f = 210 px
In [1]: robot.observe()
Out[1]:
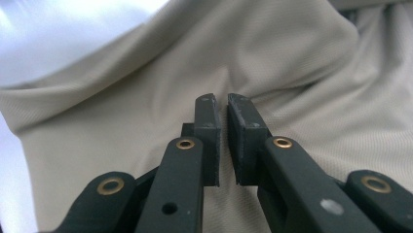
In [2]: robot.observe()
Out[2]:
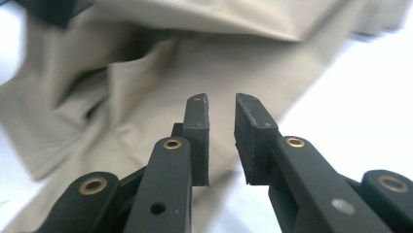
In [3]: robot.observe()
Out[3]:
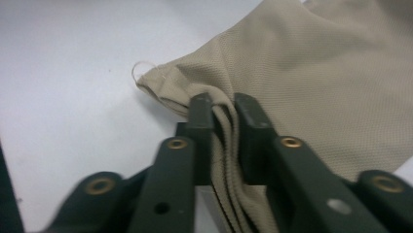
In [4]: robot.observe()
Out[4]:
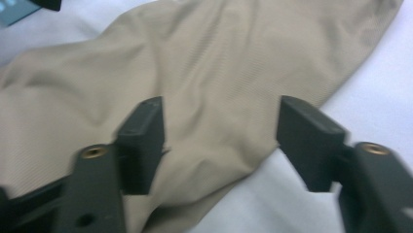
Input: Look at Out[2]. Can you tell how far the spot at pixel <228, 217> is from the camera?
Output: 0.123 m.
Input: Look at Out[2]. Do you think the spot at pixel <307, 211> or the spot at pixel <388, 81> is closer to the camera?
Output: The spot at pixel <307, 211>.
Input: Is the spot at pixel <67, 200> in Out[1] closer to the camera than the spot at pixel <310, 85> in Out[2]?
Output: Yes.
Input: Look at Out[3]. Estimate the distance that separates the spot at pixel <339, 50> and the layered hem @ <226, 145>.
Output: 0.097 m.
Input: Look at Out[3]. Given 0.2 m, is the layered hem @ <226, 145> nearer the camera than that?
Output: Yes.
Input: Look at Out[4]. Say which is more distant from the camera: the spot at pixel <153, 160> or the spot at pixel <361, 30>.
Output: The spot at pixel <361, 30>.
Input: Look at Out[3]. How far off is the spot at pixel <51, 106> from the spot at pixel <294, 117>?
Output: 0.139 m.
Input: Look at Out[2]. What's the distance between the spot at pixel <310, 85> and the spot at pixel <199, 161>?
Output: 0.127 m.
